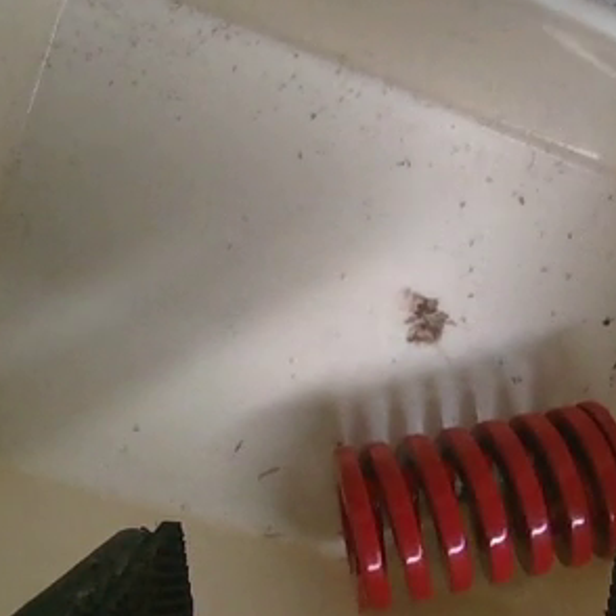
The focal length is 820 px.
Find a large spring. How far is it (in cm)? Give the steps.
Location: (533, 491)
Edges: (475, 427), (503, 581)
Apparent size = sqrt((503 - 475)^2 + (581 - 427)^2) = 157 px
Physical size: about 2.8 cm
Depth = focal length * physical size / apparent size = 820 * 2.8 / 157 = 14.6 cm
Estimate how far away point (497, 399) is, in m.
0.165
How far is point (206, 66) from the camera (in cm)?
14.6
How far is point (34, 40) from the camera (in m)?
0.136
